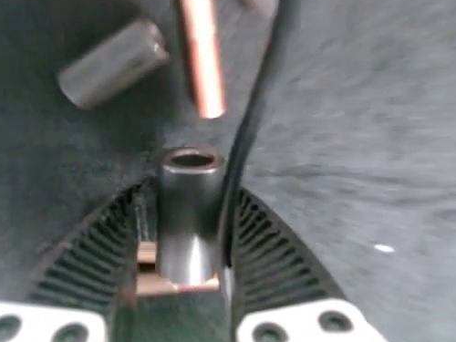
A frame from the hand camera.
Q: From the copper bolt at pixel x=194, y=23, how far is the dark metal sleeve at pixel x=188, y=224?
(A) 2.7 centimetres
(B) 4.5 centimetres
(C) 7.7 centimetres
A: C
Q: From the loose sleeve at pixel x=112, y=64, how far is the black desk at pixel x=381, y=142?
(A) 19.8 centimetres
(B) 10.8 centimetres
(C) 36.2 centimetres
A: B
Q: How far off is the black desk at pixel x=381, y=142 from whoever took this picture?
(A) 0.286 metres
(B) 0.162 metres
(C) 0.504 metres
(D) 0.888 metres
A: B
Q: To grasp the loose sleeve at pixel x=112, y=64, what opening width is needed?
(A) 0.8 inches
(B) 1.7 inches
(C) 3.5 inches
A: A
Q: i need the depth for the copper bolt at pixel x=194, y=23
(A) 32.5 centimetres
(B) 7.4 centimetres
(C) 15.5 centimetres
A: C
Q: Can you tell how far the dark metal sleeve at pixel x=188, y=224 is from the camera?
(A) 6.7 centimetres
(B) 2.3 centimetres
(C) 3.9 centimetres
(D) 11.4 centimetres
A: D
